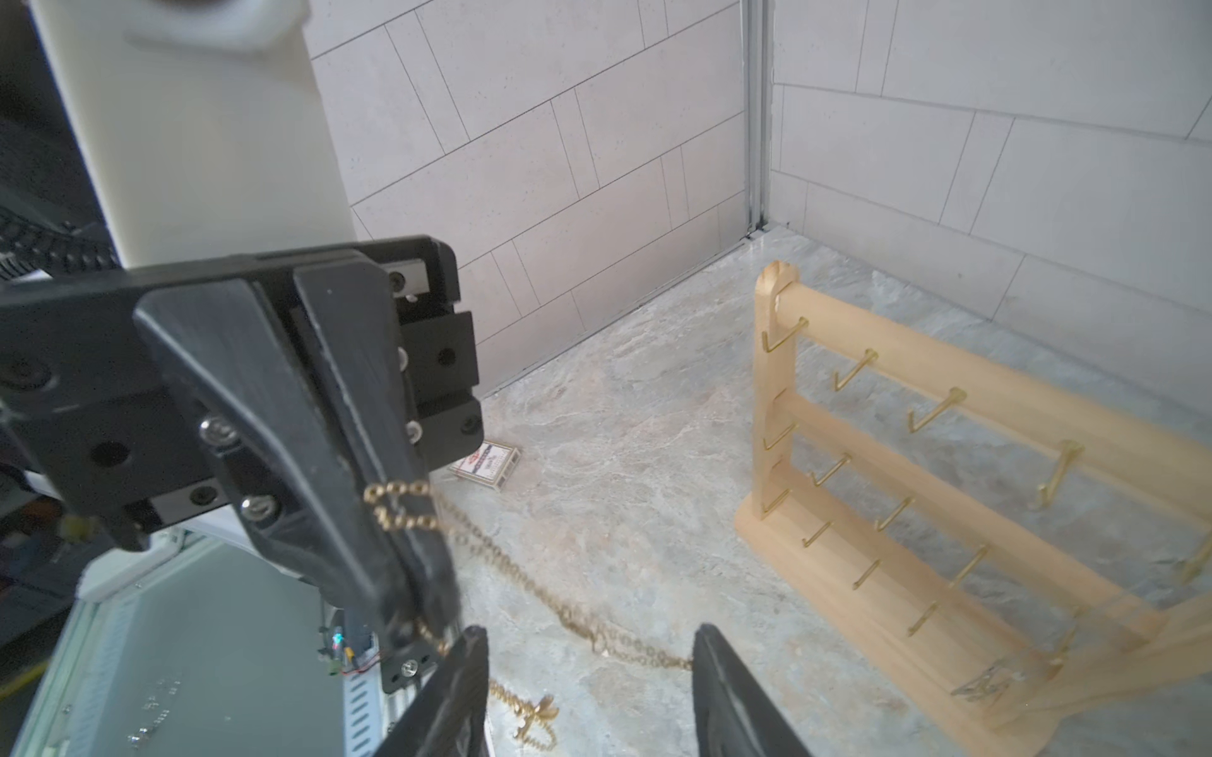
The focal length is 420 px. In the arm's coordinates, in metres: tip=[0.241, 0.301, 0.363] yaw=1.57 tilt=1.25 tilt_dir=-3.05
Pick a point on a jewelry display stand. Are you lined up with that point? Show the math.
Jewelry display stand: at (885, 351)
Spot straight below the gripper: below the image
Gap right in the image: about 0.136 m
Gap up in the image: about 0.141 m
Image right, in the arm's axes = (cos(yaw), sin(yaw)) = (cos(1.57), sin(1.57)) = (0.001, 1.000)
Image up, in the arm's axes = (-sin(yaw), cos(yaw)) = (-1.000, 0.001)
Move = gap right * image right + gap up * image up = 0.136 * (0.001, 1.000) + 0.141 * (-1.000, 0.001) = (-0.141, 0.136) m
Goal = tip + move = (0.241, 0.301) + (-0.141, 0.136) = (0.100, 0.437) m
Distance to move = sqrt((-0.141)^2 + 0.136^2) = 0.196 m
Lined up (within 0.02 m)? 0.196 >= 0.02, so no
